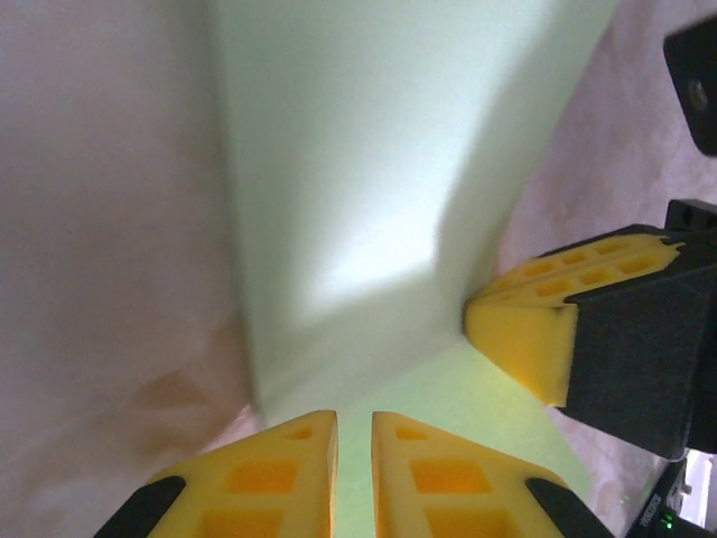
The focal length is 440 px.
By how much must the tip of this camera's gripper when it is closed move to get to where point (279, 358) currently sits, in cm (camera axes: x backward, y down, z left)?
(-1.0, -1.4, 1.8)

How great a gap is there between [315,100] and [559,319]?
8.6cm

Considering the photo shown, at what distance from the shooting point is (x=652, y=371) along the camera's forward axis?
11.7cm

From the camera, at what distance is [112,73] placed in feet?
0.240

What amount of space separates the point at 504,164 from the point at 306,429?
0.119 meters

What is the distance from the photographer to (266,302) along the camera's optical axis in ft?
0.326

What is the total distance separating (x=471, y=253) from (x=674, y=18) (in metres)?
0.234

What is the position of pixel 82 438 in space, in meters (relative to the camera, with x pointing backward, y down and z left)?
(-0.078, 0.030, 0.048)

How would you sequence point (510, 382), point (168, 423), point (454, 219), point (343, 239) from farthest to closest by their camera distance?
point (510, 382)
point (454, 219)
point (343, 239)
point (168, 423)

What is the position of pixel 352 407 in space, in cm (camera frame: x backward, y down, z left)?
(-12.2, 3.7, 0.0)

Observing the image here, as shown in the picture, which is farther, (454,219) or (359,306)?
(454,219)

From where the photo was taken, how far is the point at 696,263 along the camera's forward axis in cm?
11.1

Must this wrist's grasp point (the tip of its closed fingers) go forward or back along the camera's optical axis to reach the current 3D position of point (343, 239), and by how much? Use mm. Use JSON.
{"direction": "forward", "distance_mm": 18}

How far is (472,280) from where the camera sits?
0.153 m

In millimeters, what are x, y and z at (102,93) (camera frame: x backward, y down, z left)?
(-73, -30, 41)

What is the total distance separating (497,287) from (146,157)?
116mm

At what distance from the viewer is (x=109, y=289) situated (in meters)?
0.078

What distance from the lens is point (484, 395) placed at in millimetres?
170

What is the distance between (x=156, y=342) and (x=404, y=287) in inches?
2.79

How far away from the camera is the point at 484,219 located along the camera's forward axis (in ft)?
0.503

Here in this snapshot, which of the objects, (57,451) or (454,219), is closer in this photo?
(57,451)

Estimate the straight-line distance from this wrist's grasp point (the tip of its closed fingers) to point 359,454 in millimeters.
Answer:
38

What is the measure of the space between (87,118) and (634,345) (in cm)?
13.4

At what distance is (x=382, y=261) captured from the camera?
122 millimetres

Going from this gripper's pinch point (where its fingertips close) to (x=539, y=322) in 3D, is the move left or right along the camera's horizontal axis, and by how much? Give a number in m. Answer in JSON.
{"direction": "right", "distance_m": 0.053}

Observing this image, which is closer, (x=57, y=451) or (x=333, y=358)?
(x=57, y=451)

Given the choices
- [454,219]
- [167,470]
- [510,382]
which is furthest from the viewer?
[510,382]
